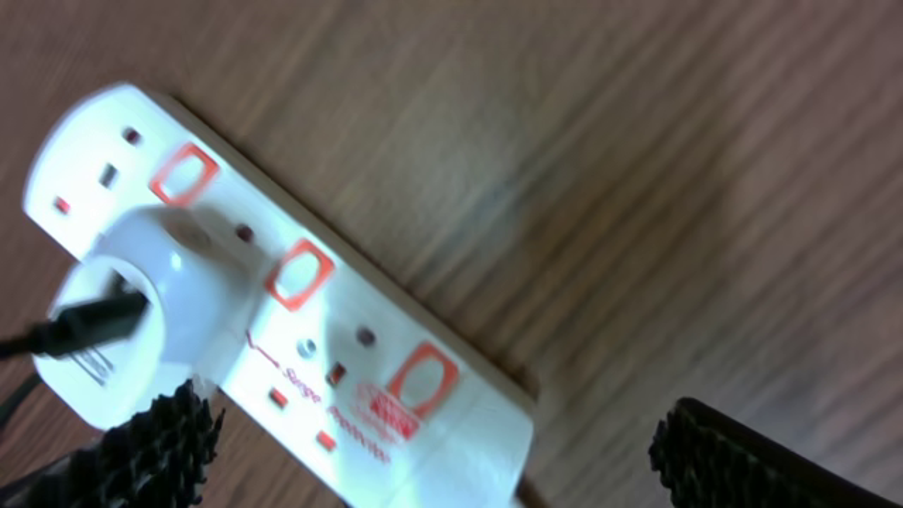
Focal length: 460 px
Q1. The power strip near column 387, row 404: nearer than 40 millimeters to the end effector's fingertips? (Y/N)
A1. N.

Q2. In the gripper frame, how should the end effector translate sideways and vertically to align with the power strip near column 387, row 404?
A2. Left: 20 millimeters, then down: 35 millimeters.

